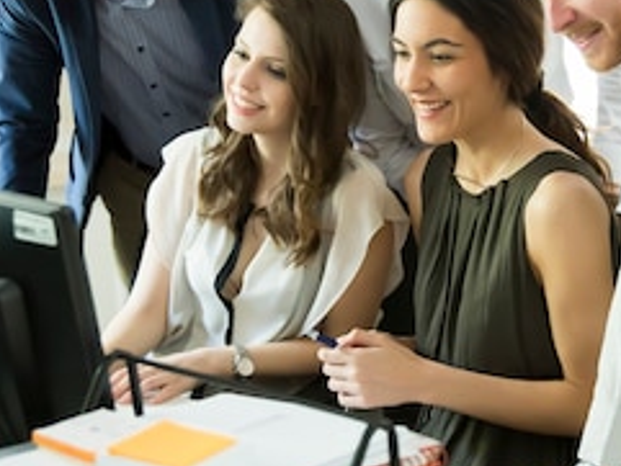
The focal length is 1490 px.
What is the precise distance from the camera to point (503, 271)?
6.23 ft

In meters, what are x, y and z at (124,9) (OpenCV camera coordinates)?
(-0.33, -0.41, 2.73)

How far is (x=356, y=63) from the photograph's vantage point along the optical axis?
2.21 metres

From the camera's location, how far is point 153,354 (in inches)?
85.9

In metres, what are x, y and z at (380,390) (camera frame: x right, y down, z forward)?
(0.08, 0.19, 1.79)

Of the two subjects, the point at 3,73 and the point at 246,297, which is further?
the point at 3,73

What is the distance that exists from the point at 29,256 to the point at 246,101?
97 centimetres

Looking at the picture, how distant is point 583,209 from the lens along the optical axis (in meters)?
1.85

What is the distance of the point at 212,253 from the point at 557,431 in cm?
59

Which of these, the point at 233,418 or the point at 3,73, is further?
the point at 3,73

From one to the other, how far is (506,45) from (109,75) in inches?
42.4

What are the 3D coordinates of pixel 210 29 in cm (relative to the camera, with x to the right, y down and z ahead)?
(-18, -37, 271)

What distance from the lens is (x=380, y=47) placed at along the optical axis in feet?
7.98

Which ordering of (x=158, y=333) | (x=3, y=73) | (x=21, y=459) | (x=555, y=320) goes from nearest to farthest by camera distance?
(x=21, y=459), (x=555, y=320), (x=158, y=333), (x=3, y=73)

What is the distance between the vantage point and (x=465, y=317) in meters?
1.95

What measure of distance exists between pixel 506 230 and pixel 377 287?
0.96 ft

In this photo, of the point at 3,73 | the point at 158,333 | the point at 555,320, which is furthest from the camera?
the point at 3,73

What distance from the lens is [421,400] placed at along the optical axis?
182cm

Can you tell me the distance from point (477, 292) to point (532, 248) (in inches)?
4.0

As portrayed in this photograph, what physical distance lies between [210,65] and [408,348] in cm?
97

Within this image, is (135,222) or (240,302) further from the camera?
(135,222)

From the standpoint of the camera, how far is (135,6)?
273 centimetres

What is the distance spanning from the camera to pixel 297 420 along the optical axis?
3.70ft
